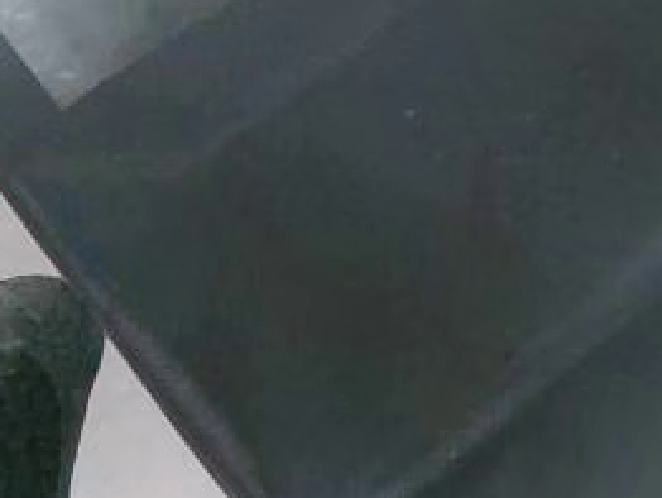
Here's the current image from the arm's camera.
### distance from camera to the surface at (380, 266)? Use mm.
Its depth is about 203 millimetres.

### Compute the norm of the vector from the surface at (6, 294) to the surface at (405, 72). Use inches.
I get 5.8 inches.

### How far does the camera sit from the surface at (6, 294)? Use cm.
Around 9.6 centimetres.

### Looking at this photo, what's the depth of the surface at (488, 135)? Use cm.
The camera is 21.7 centimetres from the surface at (488, 135).

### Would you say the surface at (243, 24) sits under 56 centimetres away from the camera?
yes

